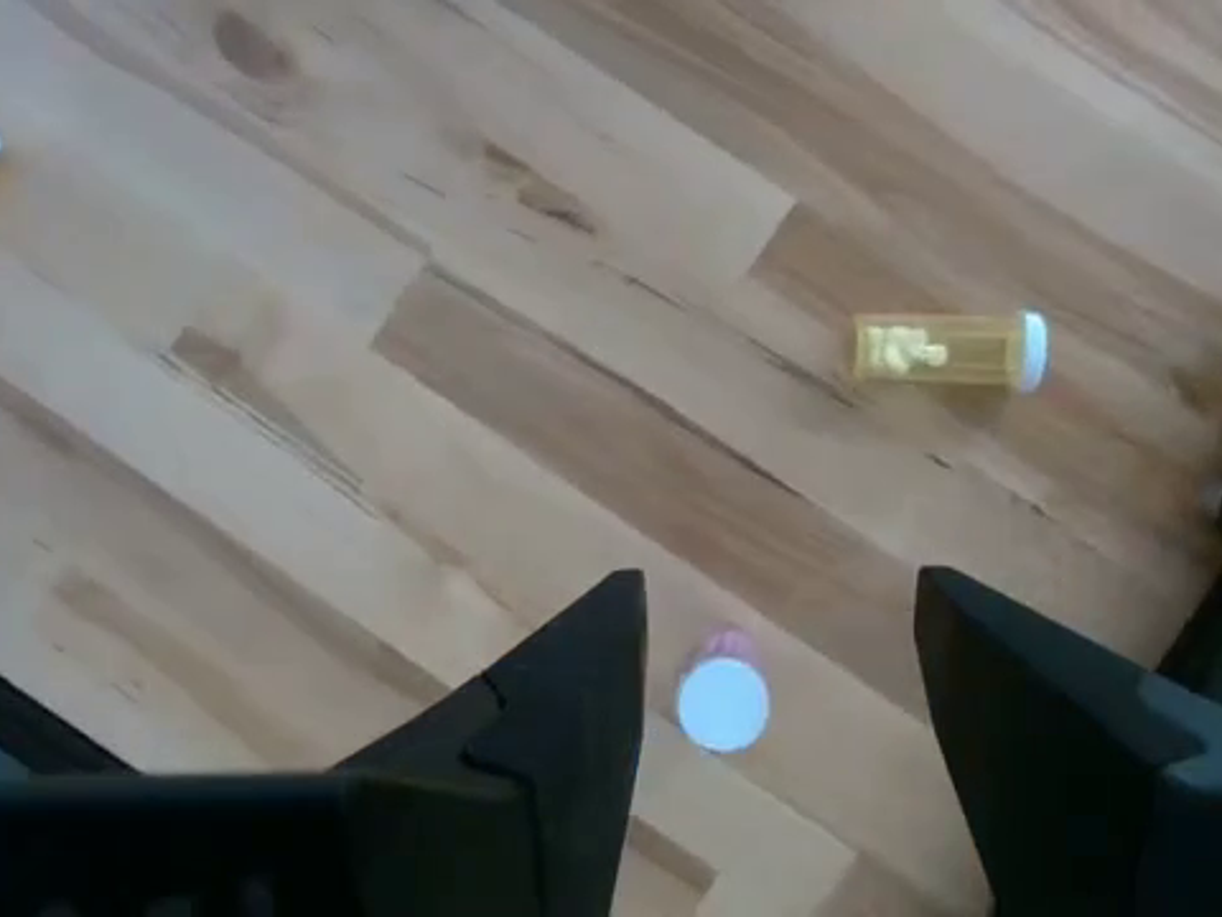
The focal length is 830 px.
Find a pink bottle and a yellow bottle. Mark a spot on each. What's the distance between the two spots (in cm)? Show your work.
Pink bottle: at (721, 701), depth ≈ 24.2 cm
Yellow bottle: at (950, 350), depth ≈ 29.9 cm
Difference in the image plane ≈ 13.8 cm
Depth difference = 29.9 − 24.2 = 5.7 cm
Straight-line distance = √(difference in the image plane² + depth difference²) = √(13.8² + 5.7²) = 14.9 cm
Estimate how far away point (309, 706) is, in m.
0.306
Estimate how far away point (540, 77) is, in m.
0.305
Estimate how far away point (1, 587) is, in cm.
30.9
